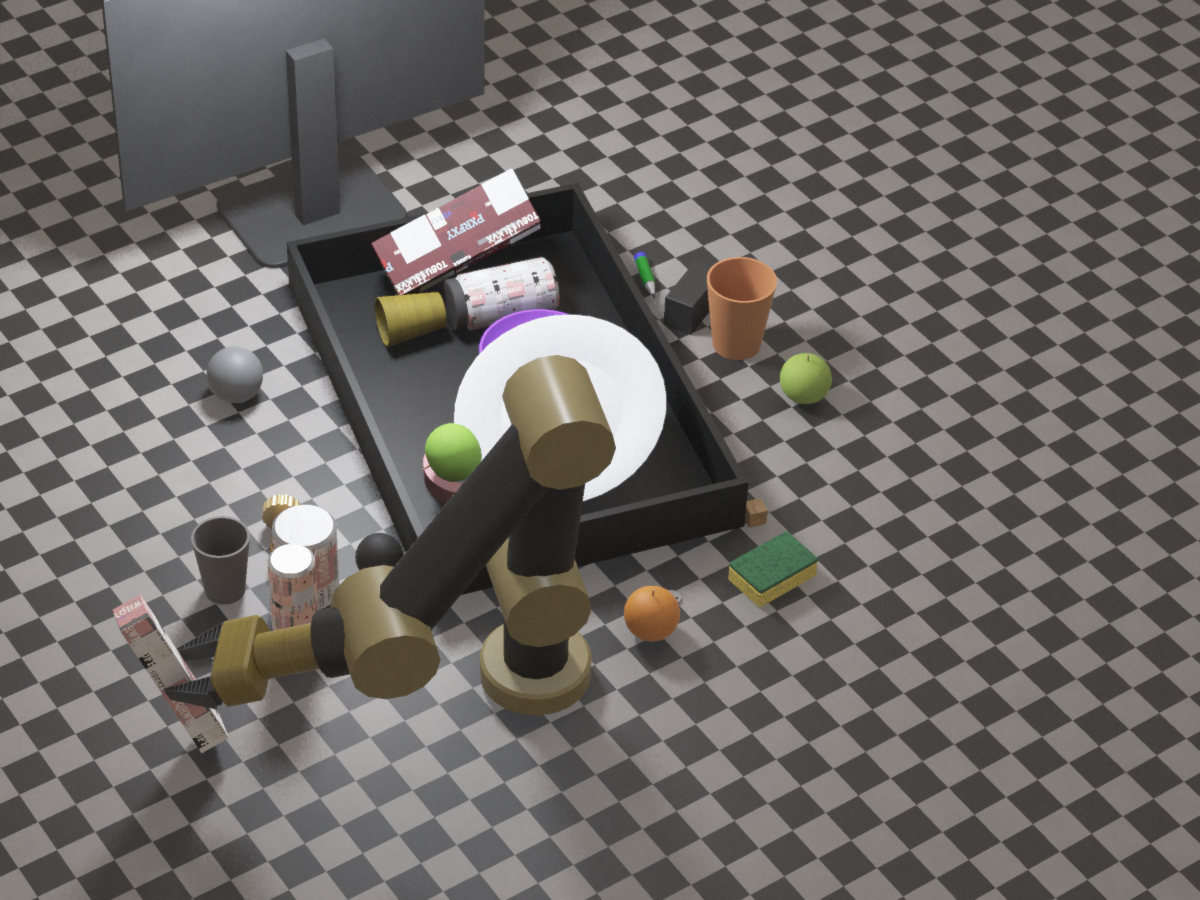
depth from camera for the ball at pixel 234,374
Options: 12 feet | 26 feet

12 feet

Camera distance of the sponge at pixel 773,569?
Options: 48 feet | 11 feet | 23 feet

11 feet

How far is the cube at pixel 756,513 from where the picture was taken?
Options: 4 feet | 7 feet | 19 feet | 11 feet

11 feet

